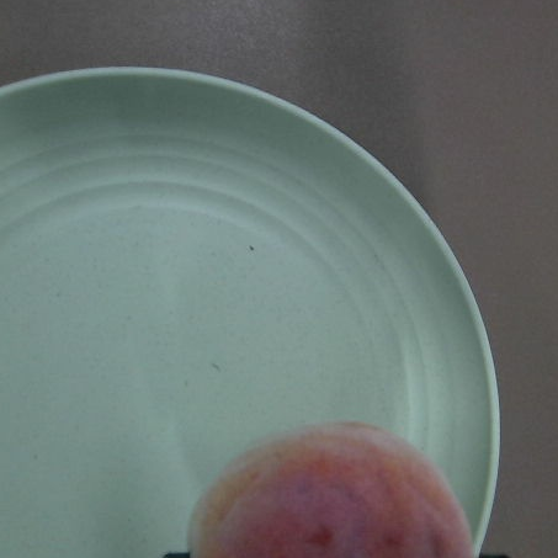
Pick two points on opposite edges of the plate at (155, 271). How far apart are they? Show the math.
Actual size: about 14.3 cm
Edge pixels: (195, 74), (195, 500)
Apparent size = 500 - 74 = 426 px
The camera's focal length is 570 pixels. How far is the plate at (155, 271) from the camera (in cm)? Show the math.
Depth = focal length * actual size / apparent size = 570 * 14.3 / 426 = 19.1 cm
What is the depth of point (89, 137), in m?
0.183
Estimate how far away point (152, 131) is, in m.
0.186
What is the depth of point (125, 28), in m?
0.199
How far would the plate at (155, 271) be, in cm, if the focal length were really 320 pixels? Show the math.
Depth = focal length * actual size / apparent size = 320 * 14.3 / 426 = 10.7 cm
